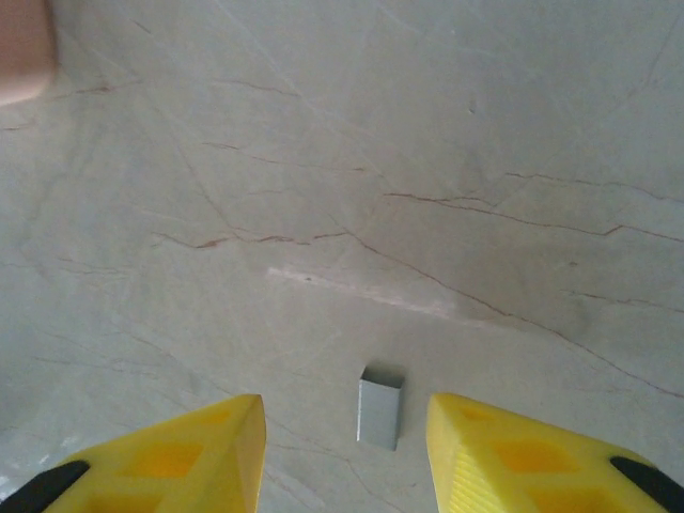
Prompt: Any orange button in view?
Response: nope

Prompt: Find the short grey metal staple strip. Give the pixel, then the depth in centimetres.
Response: (x=379, y=409), 13.2 centimeters

